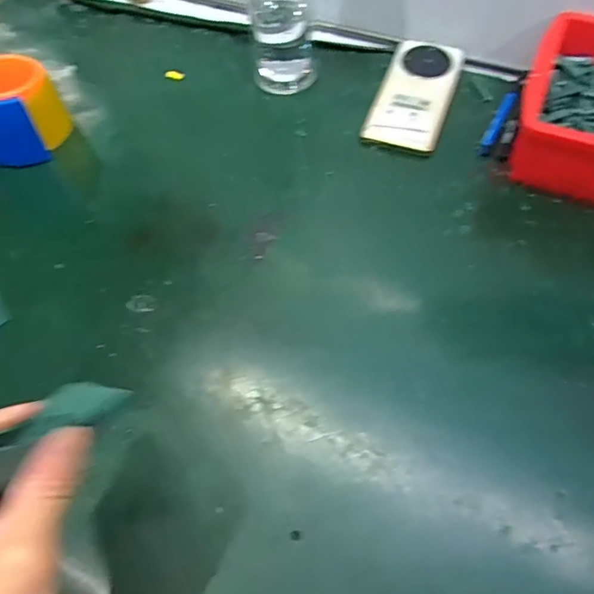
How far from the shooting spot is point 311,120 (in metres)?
0.52

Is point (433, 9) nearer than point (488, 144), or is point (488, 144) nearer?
point (488, 144)

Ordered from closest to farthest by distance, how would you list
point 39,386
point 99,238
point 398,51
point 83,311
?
1. point 39,386
2. point 83,311
3. point 99,238
4. point 398,51

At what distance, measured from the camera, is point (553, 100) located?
0.47m

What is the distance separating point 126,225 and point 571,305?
1.348 feet

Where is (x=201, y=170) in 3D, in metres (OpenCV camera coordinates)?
(-0.102, -0.135, 0.504)

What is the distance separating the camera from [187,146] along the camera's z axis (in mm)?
526

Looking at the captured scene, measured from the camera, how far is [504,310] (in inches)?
16.82

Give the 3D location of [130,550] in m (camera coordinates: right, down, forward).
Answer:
(-0.112, 0.171, 0.319)

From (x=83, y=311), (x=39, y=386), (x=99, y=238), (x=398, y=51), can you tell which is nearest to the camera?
(x=39, y=386)

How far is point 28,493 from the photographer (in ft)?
0.71

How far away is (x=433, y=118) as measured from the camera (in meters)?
0.49

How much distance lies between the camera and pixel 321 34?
23.04 inches

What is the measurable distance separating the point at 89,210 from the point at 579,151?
461mm

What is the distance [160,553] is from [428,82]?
0.51m

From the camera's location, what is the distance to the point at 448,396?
45.2cm

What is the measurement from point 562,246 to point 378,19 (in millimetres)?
339

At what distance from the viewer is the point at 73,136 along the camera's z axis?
0.52 meters

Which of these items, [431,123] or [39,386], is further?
[431,123]

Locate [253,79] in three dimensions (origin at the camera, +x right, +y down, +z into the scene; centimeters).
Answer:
(-5.1, -25.5, 55.1)

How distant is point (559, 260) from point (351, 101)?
0.896ft

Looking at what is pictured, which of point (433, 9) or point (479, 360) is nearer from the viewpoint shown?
point (479, 360)

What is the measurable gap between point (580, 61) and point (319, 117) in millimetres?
270
